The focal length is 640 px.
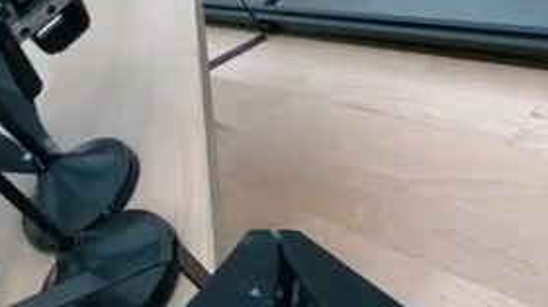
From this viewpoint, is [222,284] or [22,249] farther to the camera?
[22,249]

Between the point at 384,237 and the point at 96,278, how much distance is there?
0.736 ft

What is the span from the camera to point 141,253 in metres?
0.24

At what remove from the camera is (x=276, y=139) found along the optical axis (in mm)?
512

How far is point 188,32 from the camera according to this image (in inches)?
15.21

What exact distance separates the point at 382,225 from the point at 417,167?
49 millimetres

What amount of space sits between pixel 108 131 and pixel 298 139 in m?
0.19

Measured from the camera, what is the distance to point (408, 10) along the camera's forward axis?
2028 mm

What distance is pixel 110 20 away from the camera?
45.9 cm

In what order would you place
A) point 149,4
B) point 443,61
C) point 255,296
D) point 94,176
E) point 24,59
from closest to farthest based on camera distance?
point 255,296 → point 94,176 → point 24,59 → point 149,4 → point 443,61

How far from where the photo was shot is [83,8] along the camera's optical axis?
36.7 cm

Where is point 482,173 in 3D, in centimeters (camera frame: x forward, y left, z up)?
(40.0, -12.5, -1.2)

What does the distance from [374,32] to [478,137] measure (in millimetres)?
146

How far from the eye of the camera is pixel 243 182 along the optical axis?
49.6 cm

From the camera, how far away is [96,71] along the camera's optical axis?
41.0 cm

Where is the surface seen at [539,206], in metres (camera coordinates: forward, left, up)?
(0.367, -0.145, -0.029)

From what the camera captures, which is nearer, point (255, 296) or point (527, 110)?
point (255, 296)

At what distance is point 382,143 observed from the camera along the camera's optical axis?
17.91 inches

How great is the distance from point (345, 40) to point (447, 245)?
0.24 meters

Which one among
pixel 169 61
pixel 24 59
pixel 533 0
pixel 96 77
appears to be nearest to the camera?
pixel 24 59

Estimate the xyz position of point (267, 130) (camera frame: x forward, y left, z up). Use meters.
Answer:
(0.525, 0.007, 0.019)

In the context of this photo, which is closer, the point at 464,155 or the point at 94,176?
the point at 94,176
